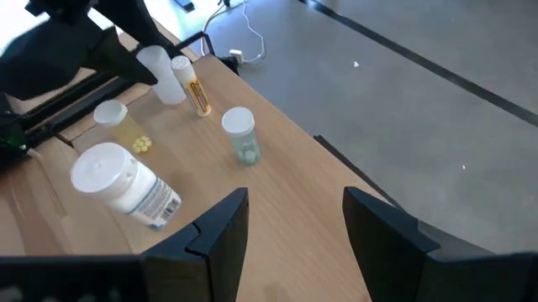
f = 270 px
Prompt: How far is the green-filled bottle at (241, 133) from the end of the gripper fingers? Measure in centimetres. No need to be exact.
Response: 12 cm

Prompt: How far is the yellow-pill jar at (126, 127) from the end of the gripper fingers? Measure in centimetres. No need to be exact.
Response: 21 cm

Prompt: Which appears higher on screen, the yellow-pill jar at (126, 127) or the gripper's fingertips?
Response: the yellow-pill jar at (126, 127)

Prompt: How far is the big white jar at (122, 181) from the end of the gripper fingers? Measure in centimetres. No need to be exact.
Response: 14 cm

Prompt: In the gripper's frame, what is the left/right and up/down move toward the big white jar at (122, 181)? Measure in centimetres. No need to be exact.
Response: 12 cm left; 3 cm down

